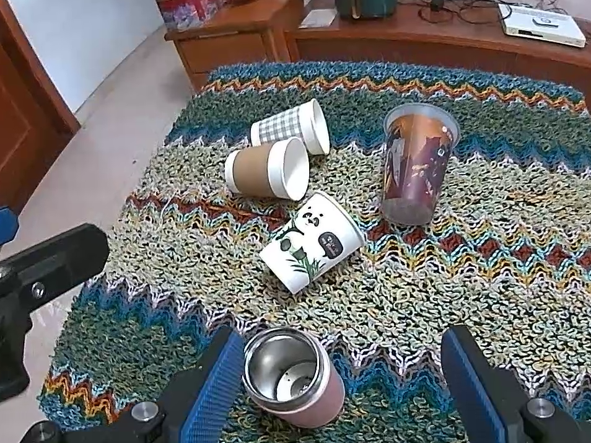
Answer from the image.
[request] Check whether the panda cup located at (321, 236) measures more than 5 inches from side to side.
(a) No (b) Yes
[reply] a
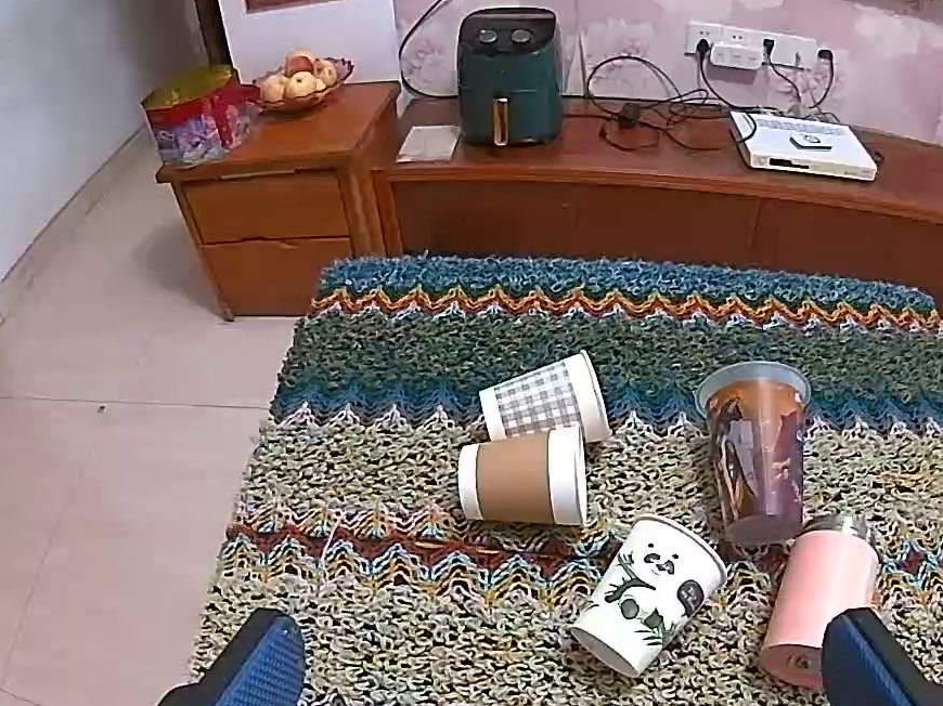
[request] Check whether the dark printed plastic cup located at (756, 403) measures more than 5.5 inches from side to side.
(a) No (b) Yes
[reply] a
